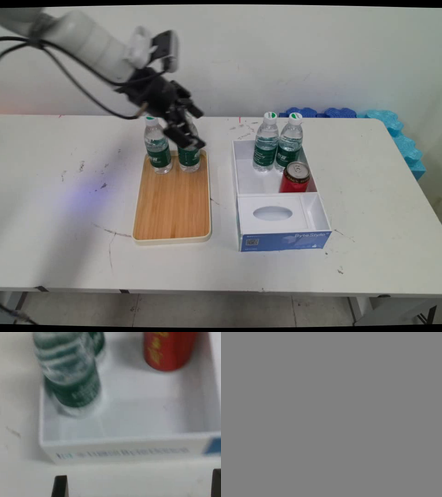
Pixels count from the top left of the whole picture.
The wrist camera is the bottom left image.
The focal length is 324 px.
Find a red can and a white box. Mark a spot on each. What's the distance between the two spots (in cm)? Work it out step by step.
Red can: at (169, 344), depth ~ 37.8 cm
White box: at (128, 451), depth ~ 37.0 cm
Gap in the image plane ~ 13.3 cm
Depth gap = 37.8 - 37.0 = 0.8 cm
Straight-line distance = sqrt(gap in the image plane**2 + depth gap**2) = sqrt(13.3**2 + 0.8**2) = 13.3 cm
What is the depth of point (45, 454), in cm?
43.4
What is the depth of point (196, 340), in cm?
42.6
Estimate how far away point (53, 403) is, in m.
0.409
